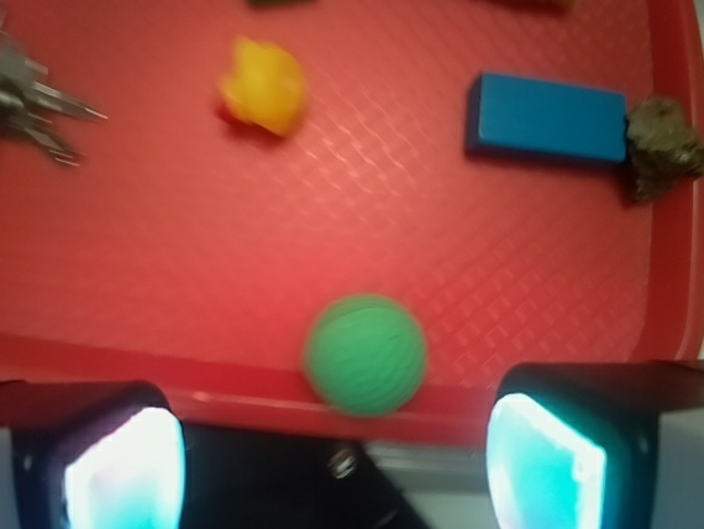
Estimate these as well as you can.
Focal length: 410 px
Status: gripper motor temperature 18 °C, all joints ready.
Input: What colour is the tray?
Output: The tray is red.
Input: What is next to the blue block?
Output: A brown, rough, rock-like lump is next to the blue block.
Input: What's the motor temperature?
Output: The gripper motor temperature is 18 °C.
Input: Camera-to-ball at <367, 356> range?
Output: About 13.7 centimetres.
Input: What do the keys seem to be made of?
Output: The keys seem to be made of metal.
